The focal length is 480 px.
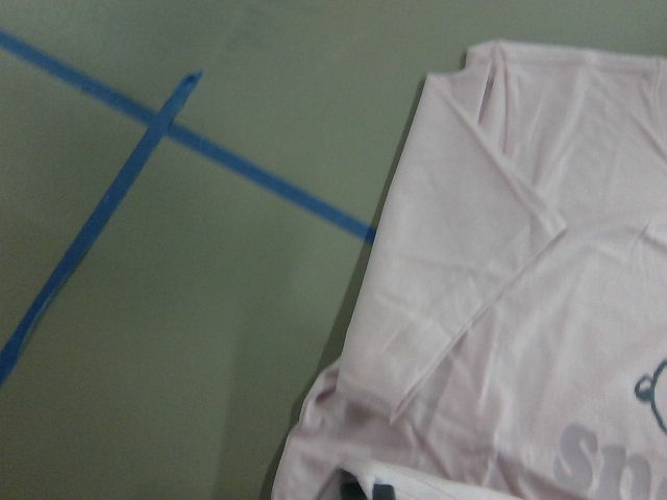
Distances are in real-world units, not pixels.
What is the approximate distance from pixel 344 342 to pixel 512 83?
0.710 ft

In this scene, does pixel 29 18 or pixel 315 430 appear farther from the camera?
pixel 29 18

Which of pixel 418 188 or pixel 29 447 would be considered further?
pixel 418 188

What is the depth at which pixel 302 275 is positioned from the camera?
0.283m

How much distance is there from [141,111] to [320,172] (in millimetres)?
113

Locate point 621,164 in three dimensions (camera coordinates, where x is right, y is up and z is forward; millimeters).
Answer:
(201, 62, 339)

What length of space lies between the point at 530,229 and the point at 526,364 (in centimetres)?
8.6

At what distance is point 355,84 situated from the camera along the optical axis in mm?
320

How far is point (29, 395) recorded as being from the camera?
0.804 feet

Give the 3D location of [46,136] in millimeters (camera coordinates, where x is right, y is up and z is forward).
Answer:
(-165, 67, 278)

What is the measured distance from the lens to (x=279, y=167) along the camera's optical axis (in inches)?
11.68

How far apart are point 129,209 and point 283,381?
0.131m

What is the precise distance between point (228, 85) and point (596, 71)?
0.872 feet

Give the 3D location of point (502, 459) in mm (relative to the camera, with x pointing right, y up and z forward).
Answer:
(95, -117, 273)

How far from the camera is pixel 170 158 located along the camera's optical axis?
0.940 ft

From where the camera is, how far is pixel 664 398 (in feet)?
0.987

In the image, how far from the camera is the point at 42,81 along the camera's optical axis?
28.4cm

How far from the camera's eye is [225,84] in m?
0.304

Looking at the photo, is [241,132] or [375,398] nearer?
[375,398]

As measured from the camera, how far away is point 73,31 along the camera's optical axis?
0.295m

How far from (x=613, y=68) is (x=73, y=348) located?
406 mm
